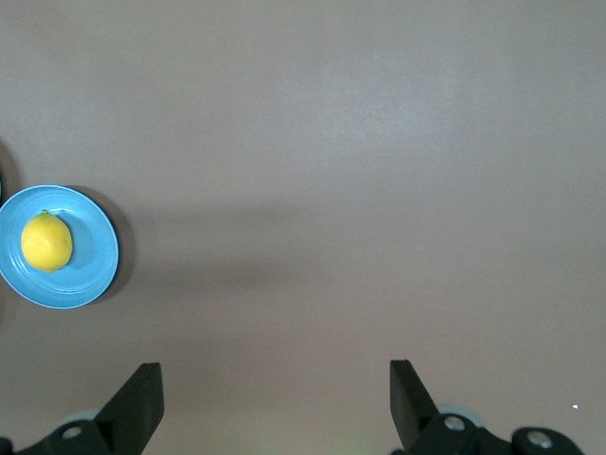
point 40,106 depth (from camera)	581 mm
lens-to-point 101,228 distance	599 mm
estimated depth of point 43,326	647 mm
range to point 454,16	547 mm
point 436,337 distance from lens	634 mm
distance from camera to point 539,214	595 mm
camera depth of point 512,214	596 mm
